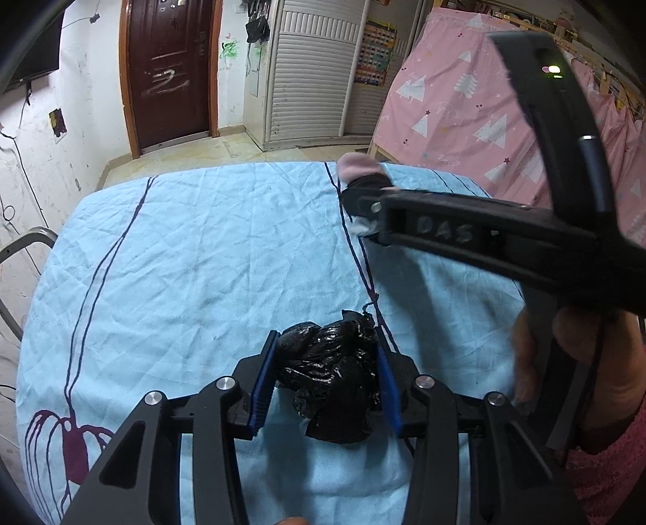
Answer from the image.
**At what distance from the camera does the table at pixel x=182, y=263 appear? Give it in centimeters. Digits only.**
15.5

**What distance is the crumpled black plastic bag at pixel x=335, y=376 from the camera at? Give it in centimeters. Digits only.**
9.5

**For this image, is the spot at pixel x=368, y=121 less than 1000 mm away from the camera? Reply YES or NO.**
NO

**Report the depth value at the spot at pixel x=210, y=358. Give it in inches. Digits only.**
4.7

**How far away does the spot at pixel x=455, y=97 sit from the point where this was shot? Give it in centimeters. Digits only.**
103.2

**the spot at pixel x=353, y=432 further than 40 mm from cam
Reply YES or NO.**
YES

